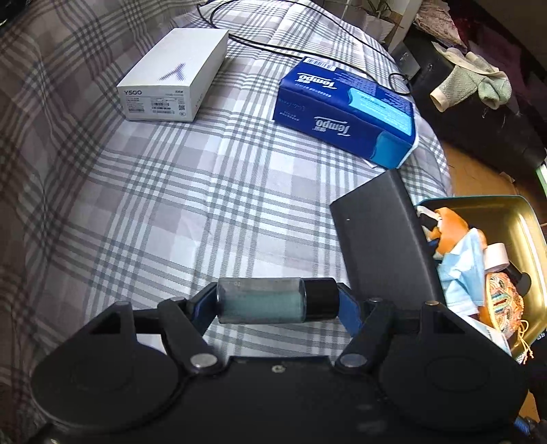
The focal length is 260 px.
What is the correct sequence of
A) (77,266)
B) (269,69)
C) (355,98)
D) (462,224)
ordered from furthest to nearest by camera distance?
(269,69) > (355,98) > (462,224) > (77,266)

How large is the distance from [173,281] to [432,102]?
108.1cm

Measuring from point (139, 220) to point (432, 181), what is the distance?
0.336 metres

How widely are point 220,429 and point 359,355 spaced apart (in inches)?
1.63

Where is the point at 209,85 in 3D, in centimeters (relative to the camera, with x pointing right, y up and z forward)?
(-9.3, 18.3, 29.1)

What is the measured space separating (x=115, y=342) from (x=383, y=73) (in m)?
0.540

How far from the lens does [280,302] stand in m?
0.127

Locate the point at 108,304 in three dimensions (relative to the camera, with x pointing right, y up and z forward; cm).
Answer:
(-13.8, -6.4, 16.5)

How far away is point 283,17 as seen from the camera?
0.411 meters

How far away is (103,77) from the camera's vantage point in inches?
8.29

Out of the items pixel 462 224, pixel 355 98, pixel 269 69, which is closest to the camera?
pixel 462 224

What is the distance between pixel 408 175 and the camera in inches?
11.15

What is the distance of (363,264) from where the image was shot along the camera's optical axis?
0.195 m

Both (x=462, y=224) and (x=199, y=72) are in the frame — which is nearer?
(x=462, y=224)

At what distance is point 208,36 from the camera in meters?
0.275

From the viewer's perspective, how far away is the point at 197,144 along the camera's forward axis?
24.9 centimetres

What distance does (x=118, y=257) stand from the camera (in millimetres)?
184

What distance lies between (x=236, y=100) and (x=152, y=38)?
187 millimetres

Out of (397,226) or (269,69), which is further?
(269,69)

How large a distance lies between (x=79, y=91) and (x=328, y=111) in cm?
27.5

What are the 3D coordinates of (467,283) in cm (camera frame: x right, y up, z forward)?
(16.2, -5.0, 17.3)

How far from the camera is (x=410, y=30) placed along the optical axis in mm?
812
